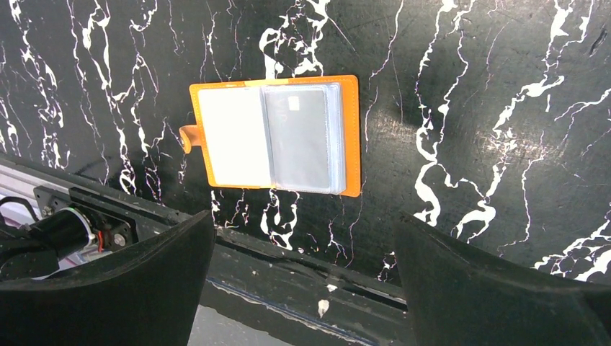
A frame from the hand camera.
| range to the card holder at 274,132 from gripper tips | 14.0 cm |
